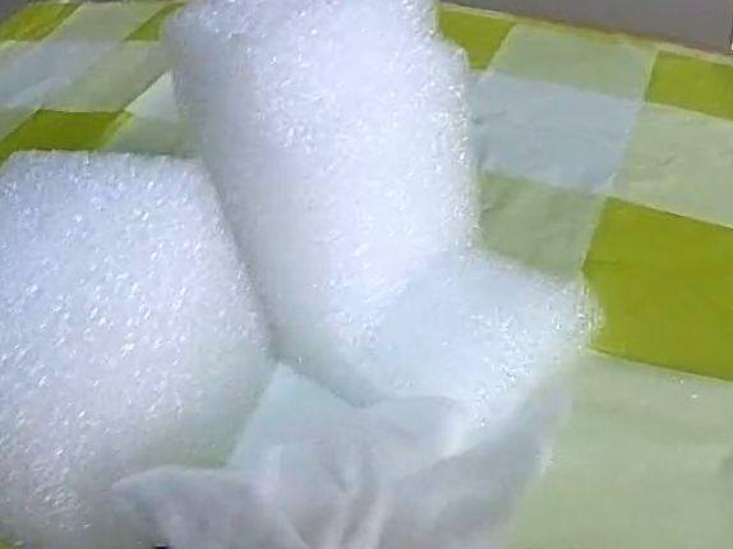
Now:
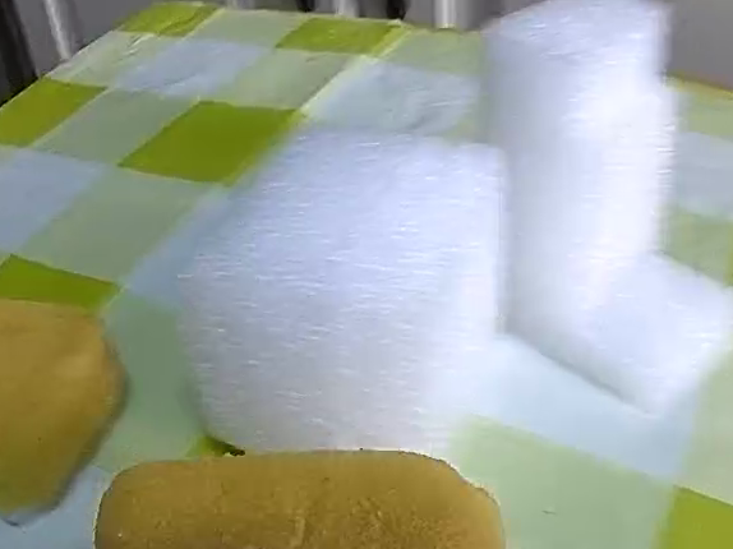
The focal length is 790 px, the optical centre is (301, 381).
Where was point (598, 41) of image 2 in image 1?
[300, 11]
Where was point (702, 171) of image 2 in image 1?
[568, 134]
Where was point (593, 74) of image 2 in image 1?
[295, 53]
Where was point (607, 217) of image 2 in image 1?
[355, 221]
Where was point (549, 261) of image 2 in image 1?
[290, 281]
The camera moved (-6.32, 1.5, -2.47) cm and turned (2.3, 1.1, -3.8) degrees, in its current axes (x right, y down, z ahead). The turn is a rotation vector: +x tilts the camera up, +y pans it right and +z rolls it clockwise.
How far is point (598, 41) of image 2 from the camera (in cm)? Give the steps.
Same point in image 1: (300, 11)
Lens distortion: too large to triangulate
Estimated depth ≈ 15.7 cm
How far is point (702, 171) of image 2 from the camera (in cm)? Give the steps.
Same point in image 1: (568, 134)
Lens distortion: too large to triangulate
Estimated depth ≈ 25.2 cm
